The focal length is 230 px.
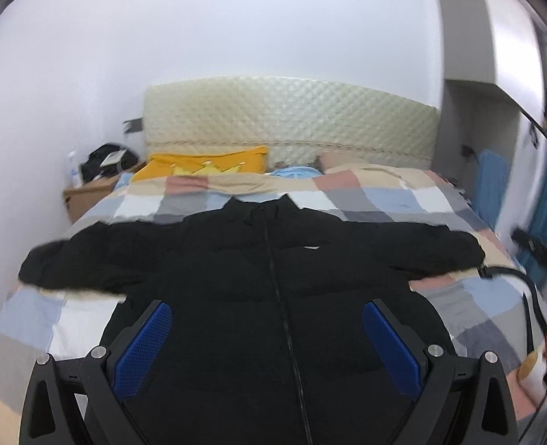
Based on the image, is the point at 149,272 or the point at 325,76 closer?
the point at 149,272

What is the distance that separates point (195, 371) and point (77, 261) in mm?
390

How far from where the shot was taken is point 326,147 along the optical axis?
1161 millimetres

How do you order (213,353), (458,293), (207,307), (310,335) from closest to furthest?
(213,353) → (310,335) → (207,307) → (458,293)

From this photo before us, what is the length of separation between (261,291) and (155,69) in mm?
1351

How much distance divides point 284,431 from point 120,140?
1.624m

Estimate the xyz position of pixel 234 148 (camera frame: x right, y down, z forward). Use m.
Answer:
(-0.198, -0.384, 1.139)

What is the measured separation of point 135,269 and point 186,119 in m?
0.935

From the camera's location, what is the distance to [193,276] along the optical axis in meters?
0.412

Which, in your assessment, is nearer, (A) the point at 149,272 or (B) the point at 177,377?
(B) the point at 177,377

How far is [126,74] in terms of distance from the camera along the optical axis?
0.982m

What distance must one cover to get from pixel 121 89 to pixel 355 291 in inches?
62.16

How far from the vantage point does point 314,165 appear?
1.188 metres

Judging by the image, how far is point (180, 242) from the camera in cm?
50.9

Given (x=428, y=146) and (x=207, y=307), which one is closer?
(x=207, y=307)

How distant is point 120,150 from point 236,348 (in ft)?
4.755

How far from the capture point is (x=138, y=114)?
112.5cm

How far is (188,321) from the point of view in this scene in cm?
31.8

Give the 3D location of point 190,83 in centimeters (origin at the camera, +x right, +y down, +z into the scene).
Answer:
(-42.6, -73.2, 99.4)

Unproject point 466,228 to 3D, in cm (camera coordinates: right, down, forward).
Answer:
(80.3, 1.3, 71.0)

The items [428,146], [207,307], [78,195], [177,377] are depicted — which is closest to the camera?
[177,377]

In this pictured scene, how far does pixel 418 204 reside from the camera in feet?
2.793

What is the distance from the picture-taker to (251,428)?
0.176 metres
